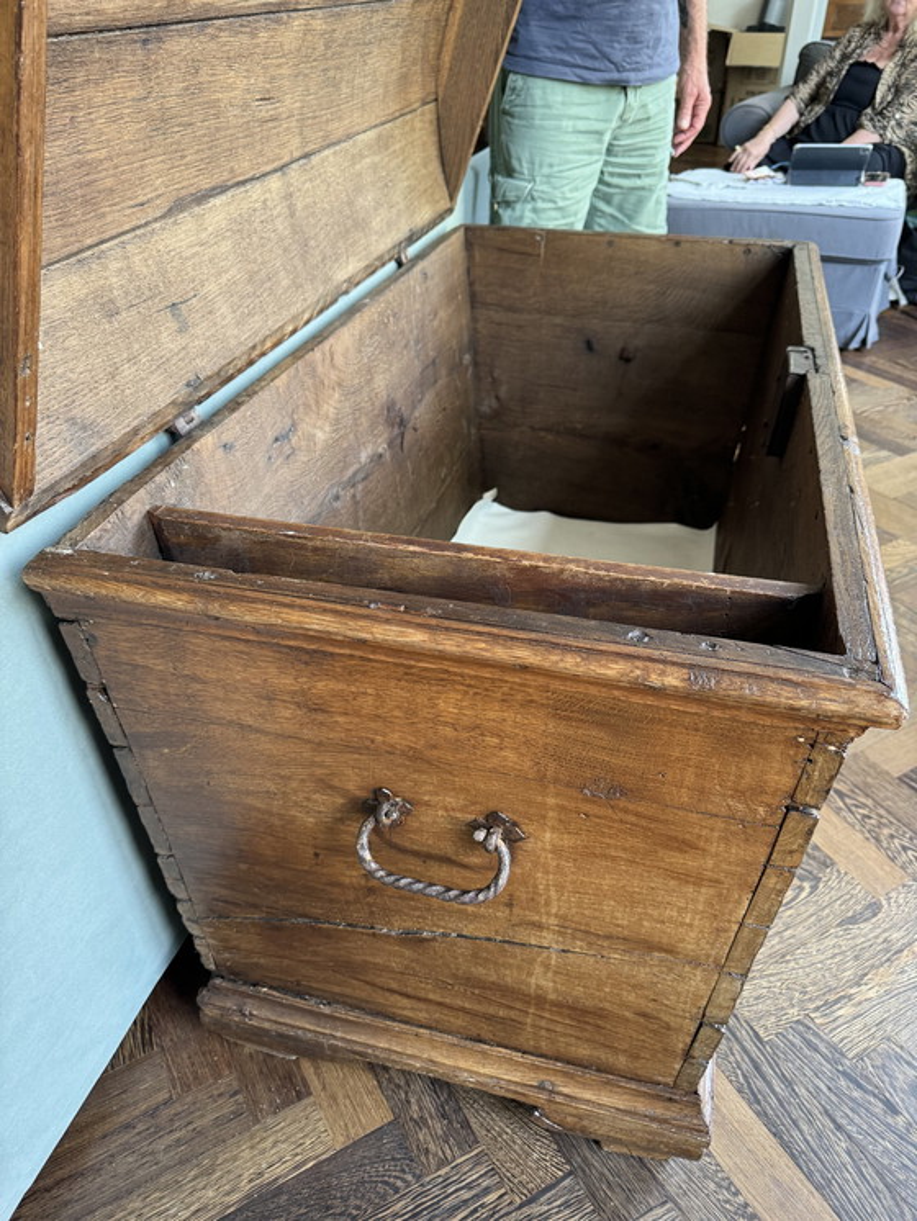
1. Along its longest axis, how long is the trunk wooden side panel located at (x=454, y=756), in feet? Use a full sentence.
From one end to the other, the trunk wooden side panel located at (x=454, y=756) is roughly 1.7 ft.
2. hey which is further back, the metal latch located at (x=790, y=396) or the white fabric inside trunk located at (x=587, y=537)
Use a full sentence.
Looking at the metal latch located at (x=790, y=396) and the white fabric inside trunk located at (x=587, y=537), the one further back is the white fabric inside trunk.
